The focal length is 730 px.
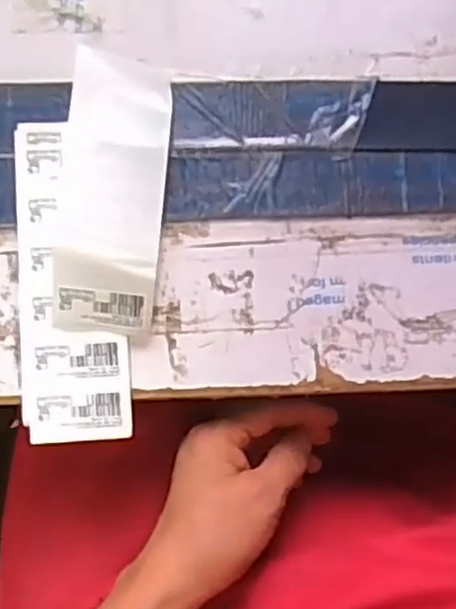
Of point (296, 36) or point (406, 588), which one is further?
point (296, 36)

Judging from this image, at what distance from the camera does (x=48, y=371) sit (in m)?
0.364

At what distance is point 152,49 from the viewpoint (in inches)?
15.37

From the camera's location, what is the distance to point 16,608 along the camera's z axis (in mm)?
436

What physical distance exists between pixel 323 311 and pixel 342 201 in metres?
0.058

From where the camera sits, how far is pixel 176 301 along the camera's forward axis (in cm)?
37.9

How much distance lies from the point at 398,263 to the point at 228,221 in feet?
0.300

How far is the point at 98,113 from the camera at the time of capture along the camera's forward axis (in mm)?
369

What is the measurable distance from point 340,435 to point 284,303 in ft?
0.409

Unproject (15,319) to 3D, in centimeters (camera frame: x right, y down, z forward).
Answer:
(-11.1, 0.8, 37.3)

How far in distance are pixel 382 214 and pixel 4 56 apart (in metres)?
0.217

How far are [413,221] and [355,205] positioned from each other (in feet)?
0.103

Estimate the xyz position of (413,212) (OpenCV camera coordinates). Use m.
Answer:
(0.096, -0.047, 0.391)

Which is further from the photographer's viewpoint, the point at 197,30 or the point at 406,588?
the point at 197,30

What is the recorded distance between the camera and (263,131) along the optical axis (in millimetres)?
389

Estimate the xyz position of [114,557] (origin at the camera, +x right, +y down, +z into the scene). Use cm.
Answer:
(-6.7, 14.9, 41.9)

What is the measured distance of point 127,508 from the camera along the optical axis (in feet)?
1.390

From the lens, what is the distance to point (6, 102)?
381 millimetres

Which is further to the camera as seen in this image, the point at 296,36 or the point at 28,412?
the point at 296,36

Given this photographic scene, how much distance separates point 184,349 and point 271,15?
186 millimetres

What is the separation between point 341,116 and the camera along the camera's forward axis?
0.392 metres
